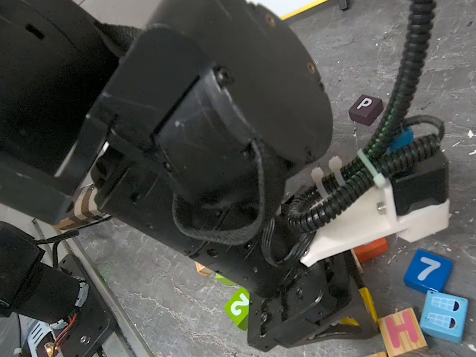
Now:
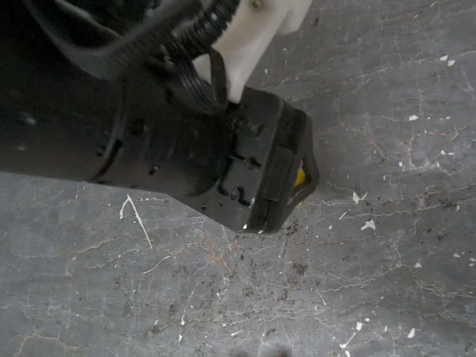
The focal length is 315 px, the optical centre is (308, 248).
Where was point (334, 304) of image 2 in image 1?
hidden
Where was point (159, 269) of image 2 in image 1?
hidden
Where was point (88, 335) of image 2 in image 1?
hidden
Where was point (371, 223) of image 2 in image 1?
out of view
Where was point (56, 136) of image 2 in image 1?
moved
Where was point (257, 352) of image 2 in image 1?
hidden
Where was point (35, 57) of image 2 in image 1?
moved
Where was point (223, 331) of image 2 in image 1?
hidden
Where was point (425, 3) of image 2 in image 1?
out of view
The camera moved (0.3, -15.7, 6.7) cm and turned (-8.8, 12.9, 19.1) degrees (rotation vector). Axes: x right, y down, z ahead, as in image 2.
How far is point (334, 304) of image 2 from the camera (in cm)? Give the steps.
Same point in image 1: hidden, so can't triangulate
Depth ≈ 24.0 cm
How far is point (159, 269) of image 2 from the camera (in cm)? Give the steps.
Same point in image 1: hidden, so can't triangulate
Depth ≈ 29.8 cm
